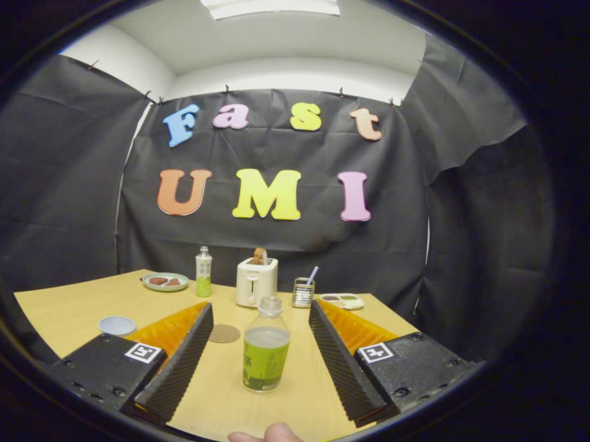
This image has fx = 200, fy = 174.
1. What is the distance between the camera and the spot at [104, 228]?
Approximately 0.719m.
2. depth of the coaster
Roughly 0.363m from the viewpoint.
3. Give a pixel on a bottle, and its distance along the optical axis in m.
[265, 348], 0.181m
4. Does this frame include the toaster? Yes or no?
Yes.
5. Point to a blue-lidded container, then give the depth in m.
I can't spot any blue-lidded container.
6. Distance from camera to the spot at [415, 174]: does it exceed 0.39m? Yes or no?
Yes.
